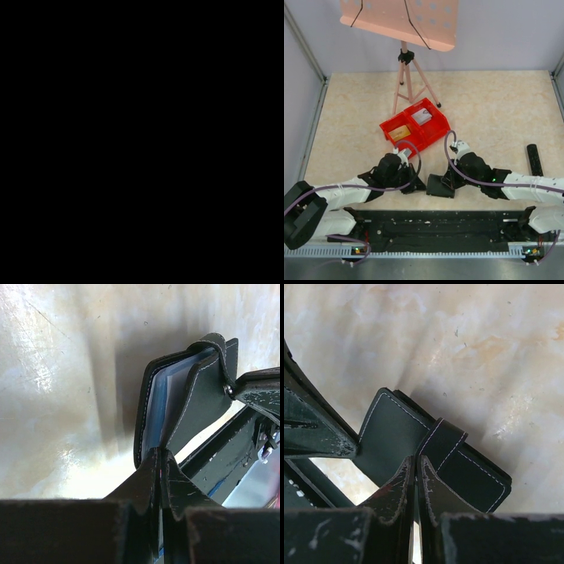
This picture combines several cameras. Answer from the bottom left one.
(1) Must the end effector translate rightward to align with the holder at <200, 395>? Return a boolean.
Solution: True
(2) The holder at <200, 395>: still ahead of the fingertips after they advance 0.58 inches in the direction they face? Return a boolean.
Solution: True
